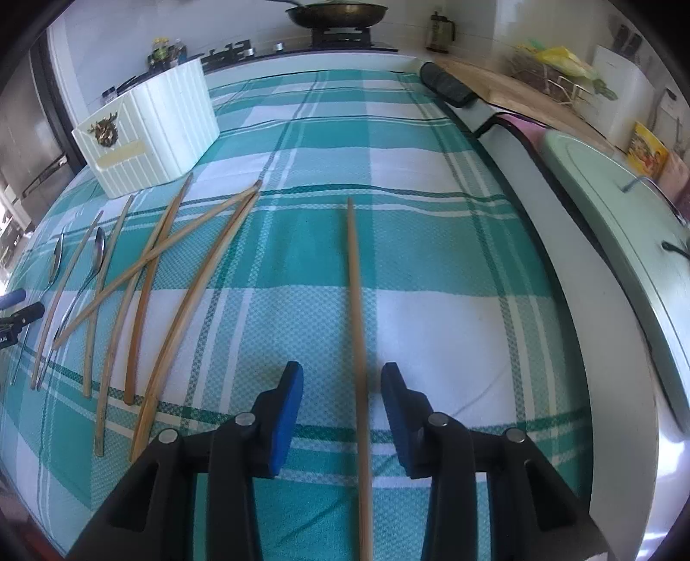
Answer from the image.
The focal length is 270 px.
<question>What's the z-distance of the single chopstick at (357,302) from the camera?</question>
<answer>Somewhere near 145 millimeters.</answer>
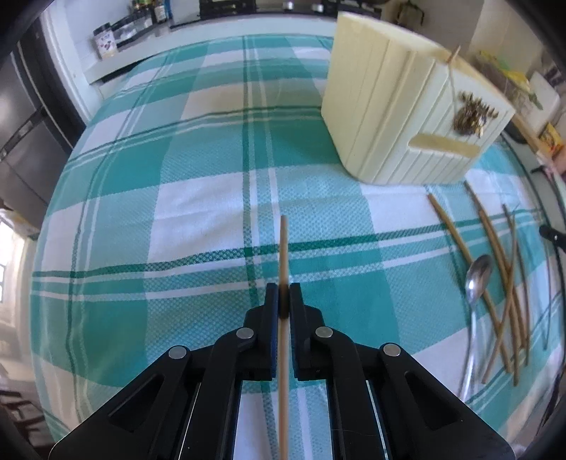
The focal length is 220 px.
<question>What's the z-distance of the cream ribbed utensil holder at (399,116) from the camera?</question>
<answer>Somewhere near 110 millimeters.</answer>
